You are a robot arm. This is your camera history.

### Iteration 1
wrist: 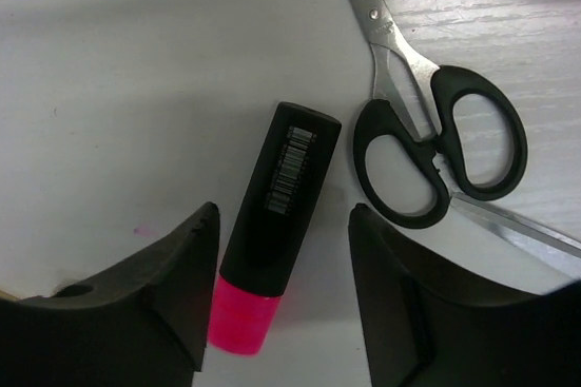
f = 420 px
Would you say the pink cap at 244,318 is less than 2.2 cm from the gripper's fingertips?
no


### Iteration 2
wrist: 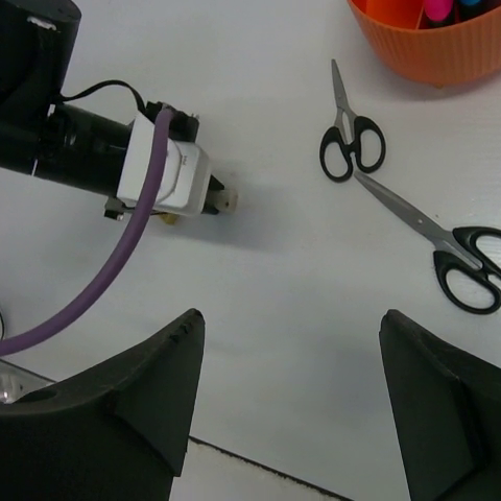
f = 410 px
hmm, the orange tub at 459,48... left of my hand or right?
right

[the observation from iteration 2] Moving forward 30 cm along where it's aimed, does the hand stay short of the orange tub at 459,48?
no

